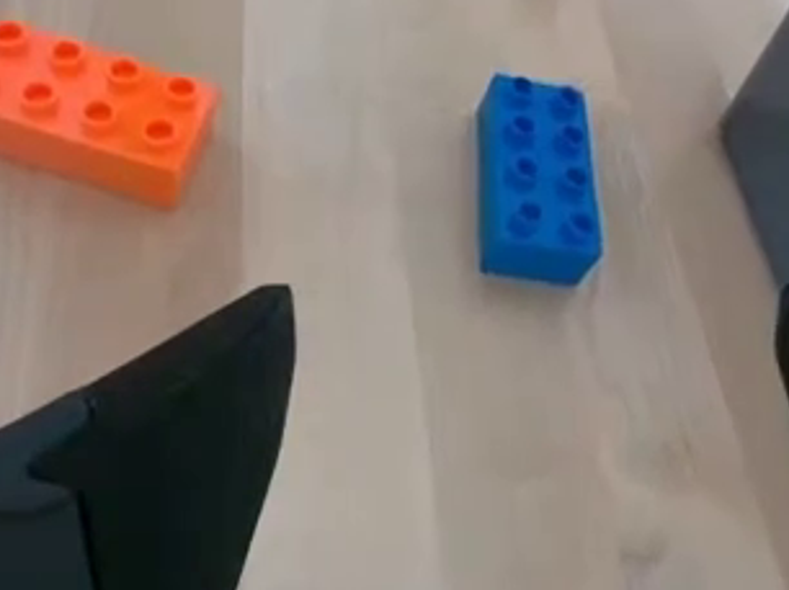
True or false: from the camera, it is false that the blue block at pixel (537, 181) is right of the orange block at pixel (55, 104)?
false

Told to pick the object farther right in the photo, which should the robot choose: the blue block at pixel (537, 181) or the orange block at pixel (55, 104)?
the blue block

